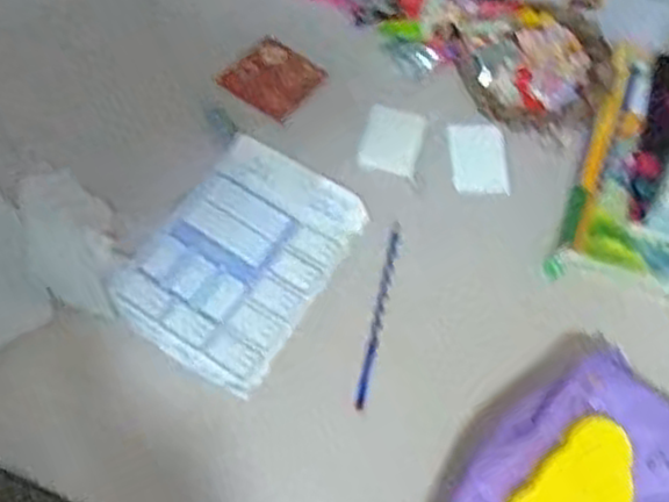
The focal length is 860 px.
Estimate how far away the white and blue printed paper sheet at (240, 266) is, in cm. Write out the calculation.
Edge pixels: (303, 164), (171, 359)
True size ≈ 19.9 cm
Size in the image = √((303 − 171)² + (359 − 164)²) = 235 px
Distance from the camera = focal length × true size ÷ size in the image = 860 × 19.9 ÷ 235 = 72.8 cm
